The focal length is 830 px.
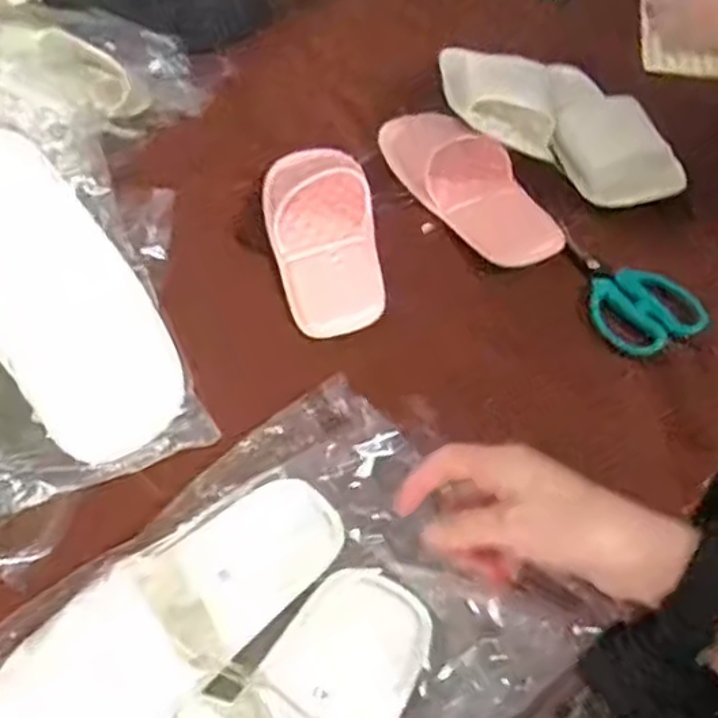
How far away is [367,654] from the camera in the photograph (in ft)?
1.652

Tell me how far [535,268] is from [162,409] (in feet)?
1.076

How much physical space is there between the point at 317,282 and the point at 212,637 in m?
0.305

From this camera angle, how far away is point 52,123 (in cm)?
65.7

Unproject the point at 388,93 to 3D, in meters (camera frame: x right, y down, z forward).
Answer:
(0.033, -0.295, 0.907)

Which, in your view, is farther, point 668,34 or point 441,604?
point 668,34

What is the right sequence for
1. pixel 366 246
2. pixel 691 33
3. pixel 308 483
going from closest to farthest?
1. pixel 308 483
2. pixel 366 246
3. pixel 691 33

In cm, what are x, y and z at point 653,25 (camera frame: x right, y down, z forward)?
(32.1, -36.4, 87.9)

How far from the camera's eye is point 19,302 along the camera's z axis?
62.2 centimetres

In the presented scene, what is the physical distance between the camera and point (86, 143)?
0.671 m

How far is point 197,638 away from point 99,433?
0.175 metres

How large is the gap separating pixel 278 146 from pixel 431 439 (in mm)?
398

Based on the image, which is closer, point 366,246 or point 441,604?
point 441,604

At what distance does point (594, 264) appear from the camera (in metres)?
0.707

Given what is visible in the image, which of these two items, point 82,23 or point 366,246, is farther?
point 82,23

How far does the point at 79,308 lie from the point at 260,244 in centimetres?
18.1

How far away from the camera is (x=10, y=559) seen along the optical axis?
56.8 cm

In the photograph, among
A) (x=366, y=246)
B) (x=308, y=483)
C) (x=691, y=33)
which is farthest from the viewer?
(x=691, y=33)

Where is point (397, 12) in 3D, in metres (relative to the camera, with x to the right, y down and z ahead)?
(0.050, -0.446, 1.048)

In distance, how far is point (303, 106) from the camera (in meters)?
0.897

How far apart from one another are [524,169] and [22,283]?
1.468ft

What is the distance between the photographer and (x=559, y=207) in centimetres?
76.1

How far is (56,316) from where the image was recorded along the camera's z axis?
630 millimetres
